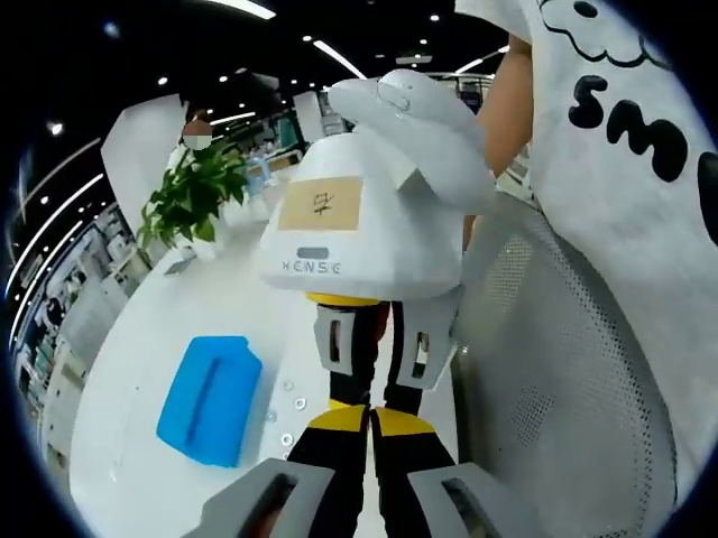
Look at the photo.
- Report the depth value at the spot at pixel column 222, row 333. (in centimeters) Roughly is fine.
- about 35 centimeters
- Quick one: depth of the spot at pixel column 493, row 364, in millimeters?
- about 223 millimeters
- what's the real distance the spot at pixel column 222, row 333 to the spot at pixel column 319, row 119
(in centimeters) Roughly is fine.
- about 619 centimeters
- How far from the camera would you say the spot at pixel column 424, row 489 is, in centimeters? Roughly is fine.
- about 5 centimeters
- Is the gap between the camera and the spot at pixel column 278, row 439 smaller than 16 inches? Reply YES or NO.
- YES
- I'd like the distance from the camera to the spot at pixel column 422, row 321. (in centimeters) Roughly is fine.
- about 12 centimeters
